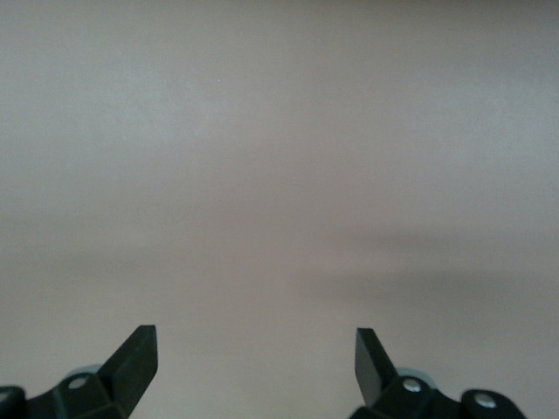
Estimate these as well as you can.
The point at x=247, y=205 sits 56.6 cm from the camera.
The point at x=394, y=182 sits 55.3 cm from the camera.
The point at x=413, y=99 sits 53.0 cm from the camera.
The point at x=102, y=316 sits 60.7 cm from the camera.
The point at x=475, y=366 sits 60.1 cm from the camera.
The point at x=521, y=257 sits 56.8 cm from the camera.
